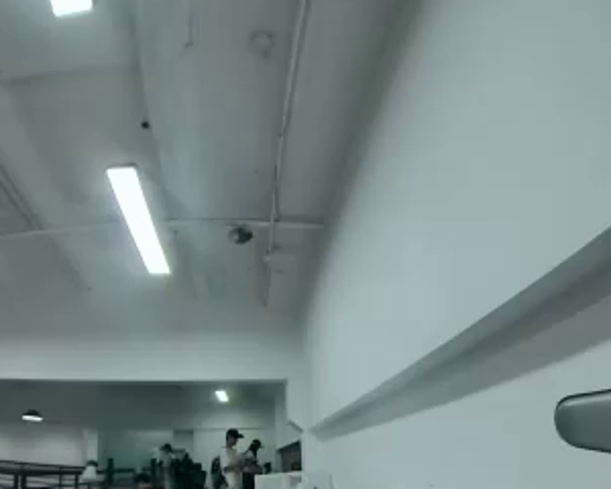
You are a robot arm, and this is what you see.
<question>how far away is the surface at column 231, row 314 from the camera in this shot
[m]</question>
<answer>3.772 meters or so.</answer>
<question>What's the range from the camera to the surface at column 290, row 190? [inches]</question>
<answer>The camera is 99.7 inches from the surface at column 290, row 190.</answer>
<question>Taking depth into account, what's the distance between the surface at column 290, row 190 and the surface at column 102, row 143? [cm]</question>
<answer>I get 152.0 centimeters.</answer>
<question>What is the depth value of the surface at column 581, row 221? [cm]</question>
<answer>50.4 centimeters, roughly.</answer>
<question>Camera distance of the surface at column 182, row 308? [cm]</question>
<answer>Estimated at 373.4 centimeters.</answer>
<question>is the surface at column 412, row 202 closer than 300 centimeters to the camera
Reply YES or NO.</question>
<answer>YES.</answer>
